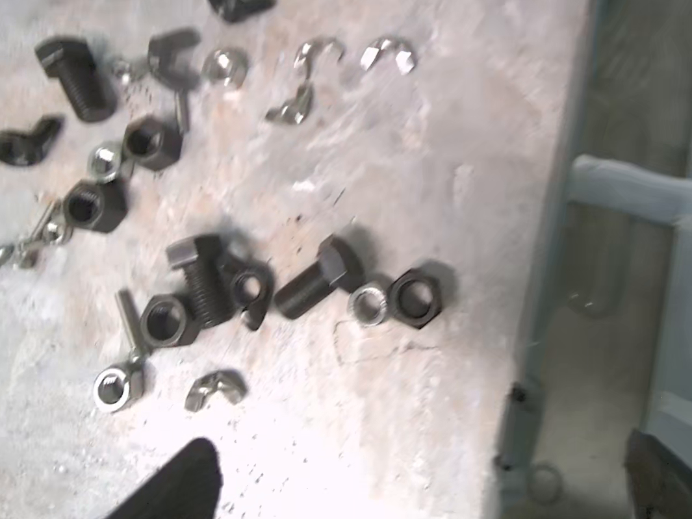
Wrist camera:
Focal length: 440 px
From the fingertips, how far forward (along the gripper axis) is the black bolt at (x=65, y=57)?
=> 18.2 centimeters
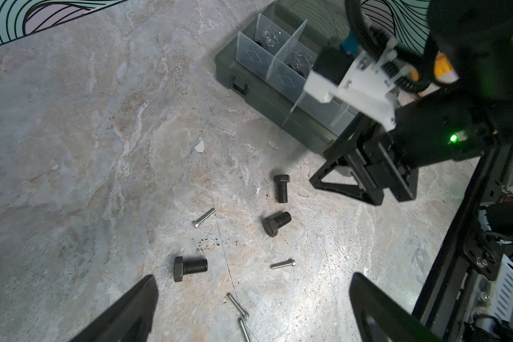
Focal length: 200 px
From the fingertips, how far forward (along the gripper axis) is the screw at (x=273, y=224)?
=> 15.3 centimeters
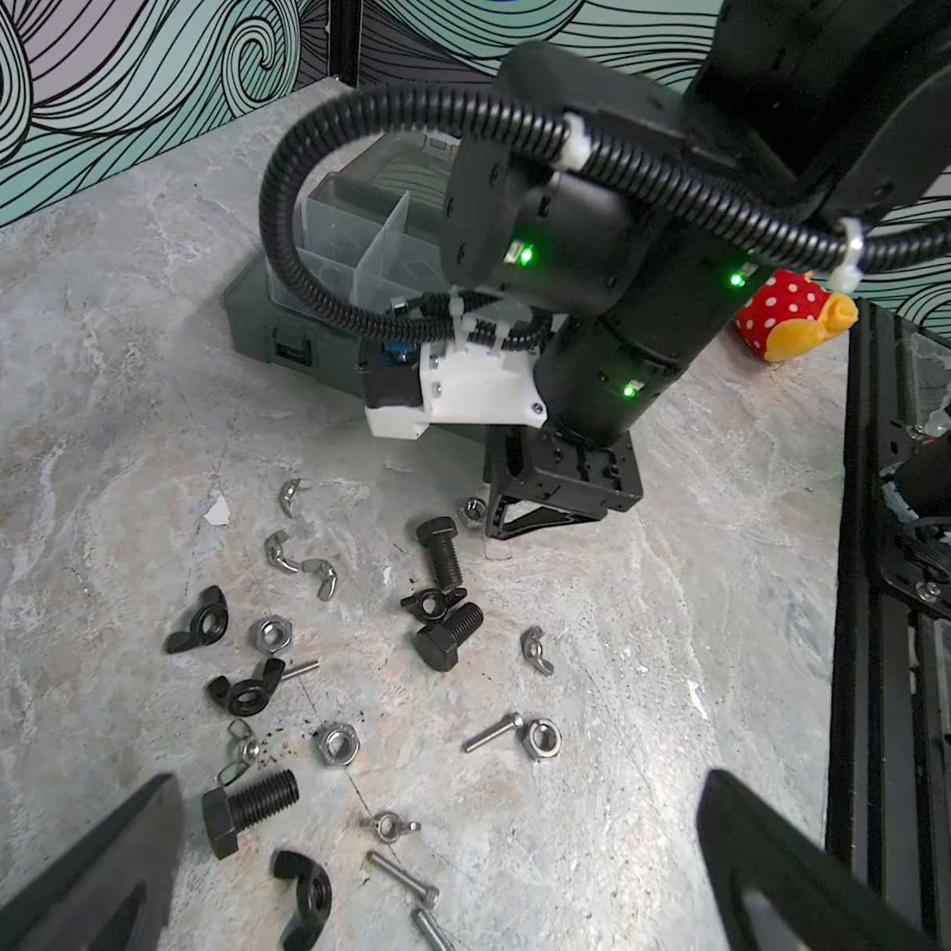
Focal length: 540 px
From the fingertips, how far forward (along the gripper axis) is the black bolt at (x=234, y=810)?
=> 9.3 centimeters
